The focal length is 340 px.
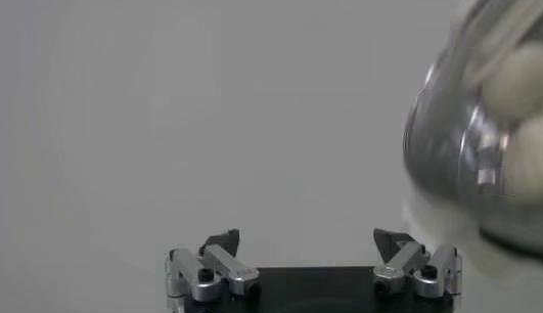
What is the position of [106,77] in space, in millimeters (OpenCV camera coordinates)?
(-253, -122, 529)

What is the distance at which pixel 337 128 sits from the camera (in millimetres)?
506

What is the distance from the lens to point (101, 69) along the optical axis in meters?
0.53

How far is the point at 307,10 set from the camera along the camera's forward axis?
49.9cm

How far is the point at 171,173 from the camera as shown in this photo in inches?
20.91

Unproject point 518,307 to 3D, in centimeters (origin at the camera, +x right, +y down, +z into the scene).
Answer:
(25.3, 15.4, 32.9)

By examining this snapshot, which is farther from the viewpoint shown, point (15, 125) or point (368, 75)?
point (15, 125)

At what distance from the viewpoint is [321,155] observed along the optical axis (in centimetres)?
51.1

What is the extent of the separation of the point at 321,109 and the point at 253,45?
0.14 metres

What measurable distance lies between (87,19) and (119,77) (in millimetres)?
100

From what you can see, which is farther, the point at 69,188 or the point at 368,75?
the point at 69,188

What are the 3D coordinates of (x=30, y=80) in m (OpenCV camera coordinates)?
(-0.372, -0.117, 0.534)

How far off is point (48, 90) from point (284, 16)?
385 mm

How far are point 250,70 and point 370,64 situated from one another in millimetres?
180

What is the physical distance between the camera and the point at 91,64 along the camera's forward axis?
0.53m

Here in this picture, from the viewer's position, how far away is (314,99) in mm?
504

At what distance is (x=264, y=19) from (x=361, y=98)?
0.19 meters

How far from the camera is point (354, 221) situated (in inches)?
20.28

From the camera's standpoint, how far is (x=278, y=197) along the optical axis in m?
0.52

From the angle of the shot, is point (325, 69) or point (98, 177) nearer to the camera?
point (325, 69)

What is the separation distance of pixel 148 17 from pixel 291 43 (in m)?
0.22
